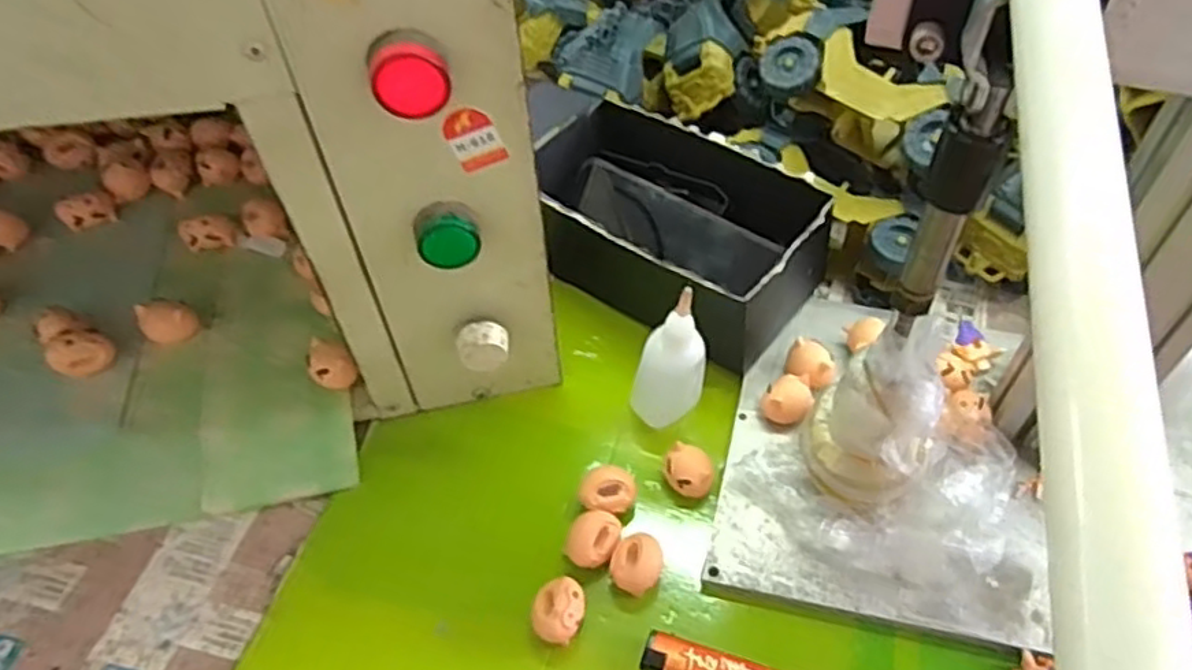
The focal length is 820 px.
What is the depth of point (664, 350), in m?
0.434
